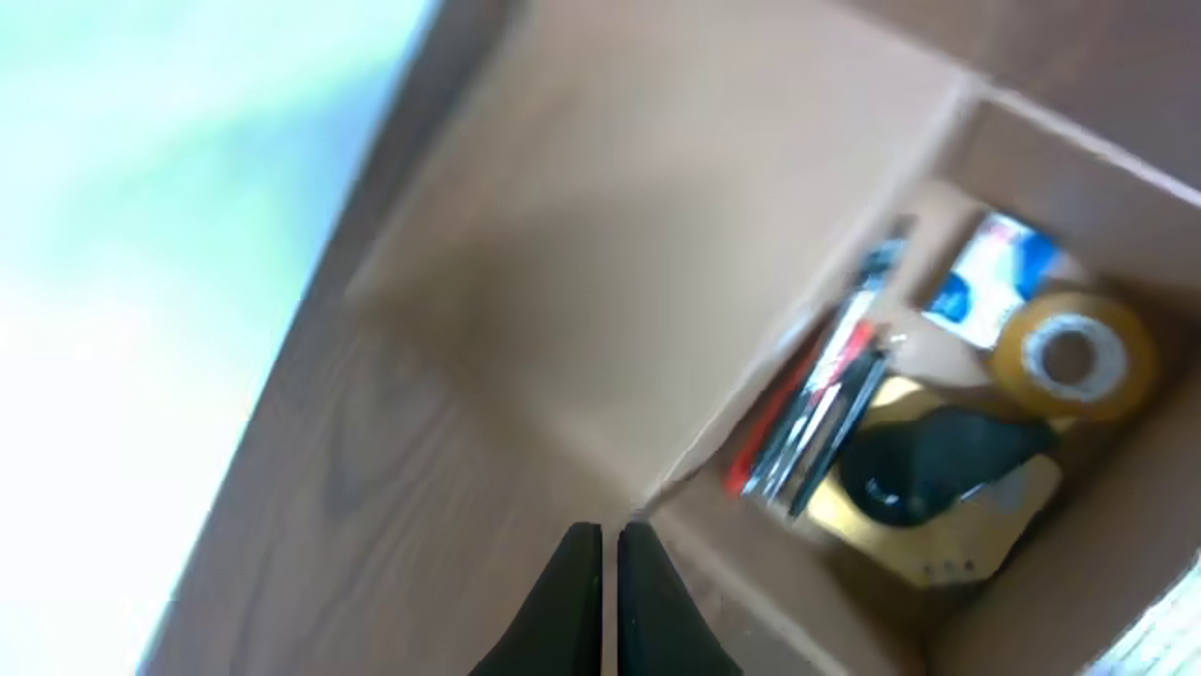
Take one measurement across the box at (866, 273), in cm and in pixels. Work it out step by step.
Physical size: about 19.1 cm
Edges: (683, 553), (991, 84)
Apparent size = sqrt((991 - 683)^2 + (553 - 84)^2) = 561 px
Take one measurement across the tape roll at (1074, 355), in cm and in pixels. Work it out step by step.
Physical size: about 5.1 cm
Edges: (1071, 414), (1080, 294)
Apparent size = sqrt((1080 - 1071)^2 + (414 - 294)^2) = 120 px
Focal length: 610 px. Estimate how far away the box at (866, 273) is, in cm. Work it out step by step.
Distance = focal length * physical size / apparent size = 610 * 19.1 / 561 = 20.8 cm
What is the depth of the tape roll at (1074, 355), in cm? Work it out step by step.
Distance = focal length * physical size / apparent size = 610 * 5.1 / 120 = 25.9 cm
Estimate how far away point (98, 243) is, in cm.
31.4
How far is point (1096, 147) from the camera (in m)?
0.184
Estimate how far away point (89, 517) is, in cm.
39.1
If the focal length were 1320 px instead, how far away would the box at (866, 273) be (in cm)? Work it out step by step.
Distance = focal length * physical size / apparent size = 1320 * 19.1 / 561 = 44.9 cm
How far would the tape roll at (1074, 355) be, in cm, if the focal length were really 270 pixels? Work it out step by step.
Distance = focal length * physical size / apparent size = 270 * 5.1 / 120 = 11.5 cm
